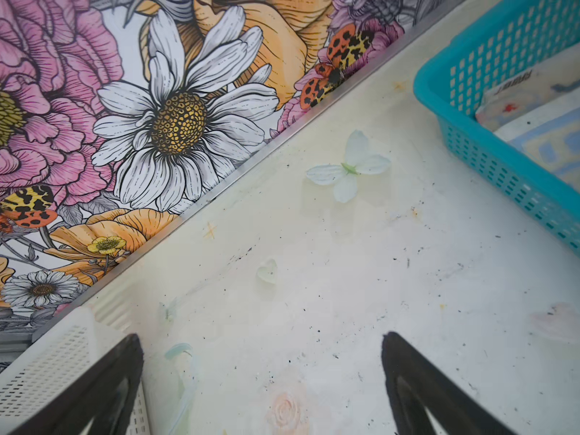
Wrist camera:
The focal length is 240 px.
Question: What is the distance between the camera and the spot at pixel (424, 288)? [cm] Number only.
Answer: 29.5

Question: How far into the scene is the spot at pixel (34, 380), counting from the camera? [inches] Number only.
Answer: 14.5

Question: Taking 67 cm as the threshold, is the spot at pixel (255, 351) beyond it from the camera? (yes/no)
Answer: No.

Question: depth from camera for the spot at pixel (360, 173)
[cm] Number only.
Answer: 36.7

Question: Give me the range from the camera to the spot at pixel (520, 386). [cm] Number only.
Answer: 24.8

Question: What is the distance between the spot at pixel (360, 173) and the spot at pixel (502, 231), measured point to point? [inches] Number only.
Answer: 6.5

